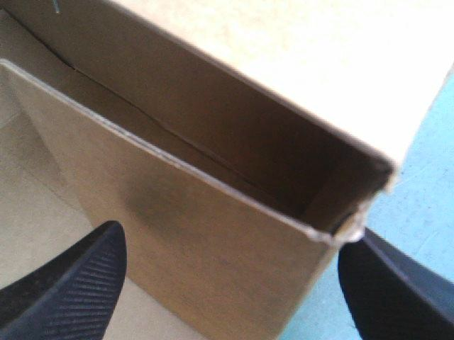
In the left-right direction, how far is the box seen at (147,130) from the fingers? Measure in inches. left: 2.7 inches
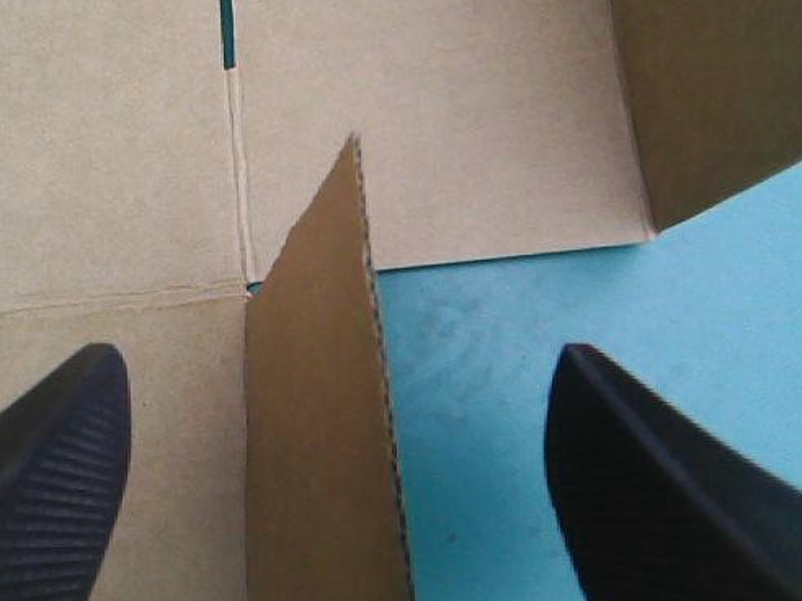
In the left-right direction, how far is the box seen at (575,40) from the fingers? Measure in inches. right: 2.7 inches
